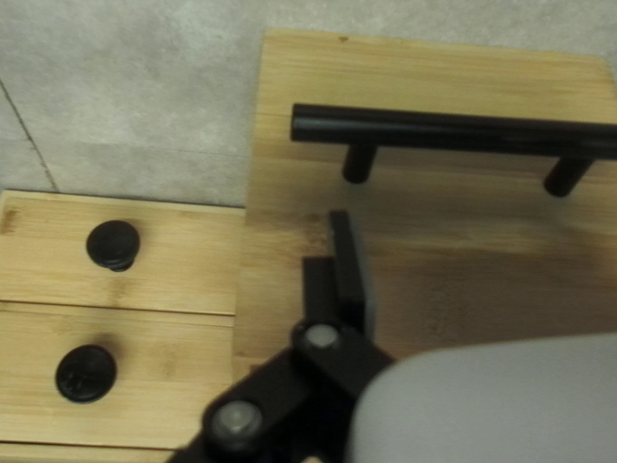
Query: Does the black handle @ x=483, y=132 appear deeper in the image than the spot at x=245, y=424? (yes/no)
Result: Yes.
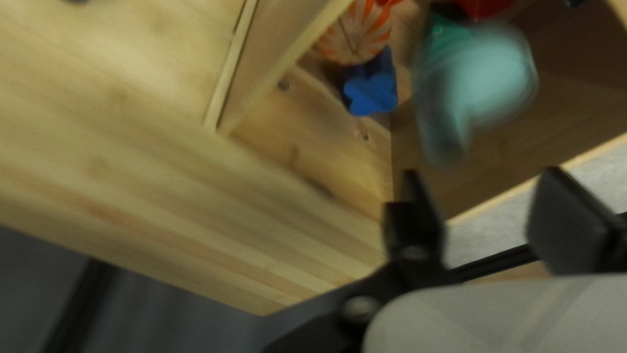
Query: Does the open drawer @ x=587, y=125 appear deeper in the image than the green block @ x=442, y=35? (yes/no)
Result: No.
